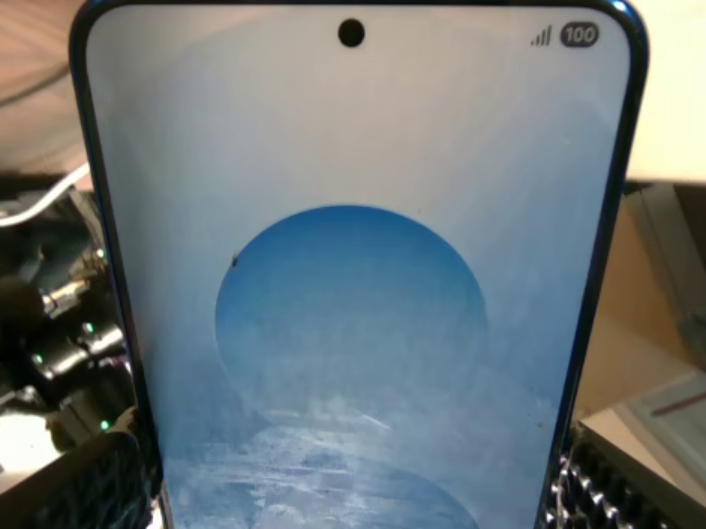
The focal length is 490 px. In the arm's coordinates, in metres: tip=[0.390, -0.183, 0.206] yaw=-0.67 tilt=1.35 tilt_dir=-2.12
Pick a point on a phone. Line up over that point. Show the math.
Phone: pixel (358, 156)
Going straight down, the gripper lands at: (353, 442)
Offset right in the image ≈ 0.026 m
Offset up in the image ≈ 0.014 m
Image right, in the arm's axes = (cos(yaw), sin(yaw)) = (cos(-0.67), sin(-0.67)) = (0.784, -0.621)
Image up, in the arm's axes = (-sin(yaw), cos(yaw)) = (0.621, 0.784)
Move = offset right × image right + offset up × image up = 0.026 × (0.784, -0.621) + 0.014 × (0.621, 0.784) = (0.029, -0.005) m
New position = tip + move = (0.390, -0.183) + (0.029, -0.005) = (0.419, -0.188) m
Length of the move = √(0.029² + (-0.005)²) = 0.029 m
Already lined up (within 0.02 m)? 0.029 ≥ 0.02, so no
